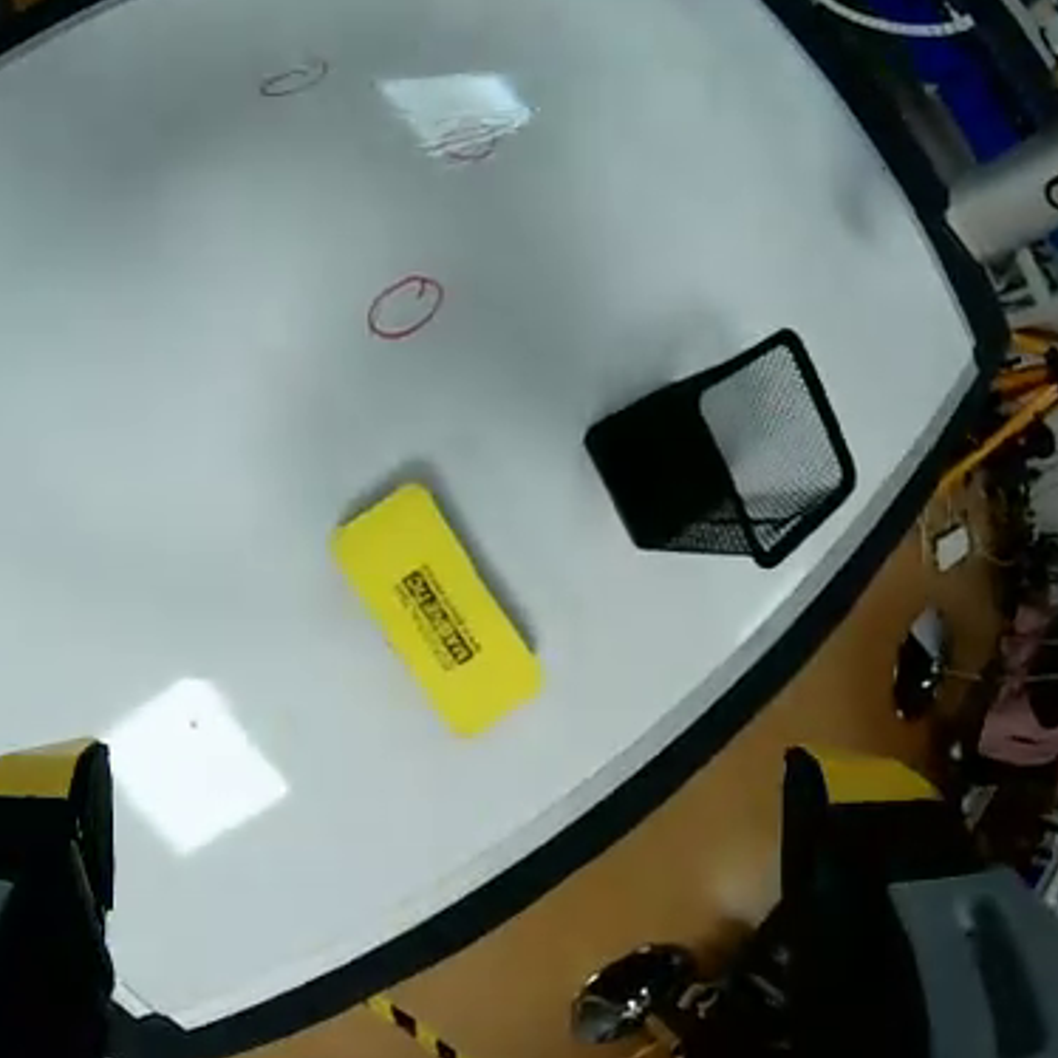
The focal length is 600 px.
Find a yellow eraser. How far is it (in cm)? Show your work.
Location: (397, 553)
Endpoints: (371, 509), (506, 712)
Size in the image = √((506 - 371)² + (712 - 509)²) = 244 px
Real size ≈ 10.8 cm
Distance = focal length × real size / size in the image = 600 × 10.8 / 244 = 26.6 cm
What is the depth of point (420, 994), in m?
1.009
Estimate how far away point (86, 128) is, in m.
0.244
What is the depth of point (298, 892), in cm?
25.0
